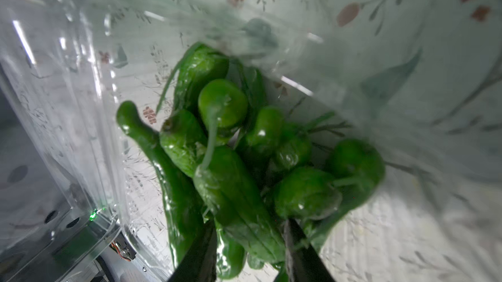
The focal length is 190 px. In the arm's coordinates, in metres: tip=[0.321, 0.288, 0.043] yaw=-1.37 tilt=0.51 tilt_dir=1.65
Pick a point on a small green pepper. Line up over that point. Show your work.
Small green pepper: at (182, 138)
Spot straight below the gripper: (254, 230)
Error right in the image: about -0.032 m
Error up in the image: about 0.044 m
Image right, in the arm's axes = (cos(yaw), sin(yaw)) = (cos(-1.37), sin(-1.37)) = (0.199, -0.980)
Image up, in the arm's axes = (-sin(yaw), cos(yaw)) = (0.980, 0.199)
Move = error right * image right + error up * image up = -0.032 * (0.199, -0.980) + 0.044 * (0.980, 0.199) = (0.037, 0.040) m
Goal = tip + move = (0.321, 0.288) + (0.037, 0.040) = (0.358, 0.328) m
Length of the move = sqrt(0.037^2 + 0.040^2) = 0.054 m
Lined up before the move (within 0.02 m)? 0.054 >= 0.02, so no
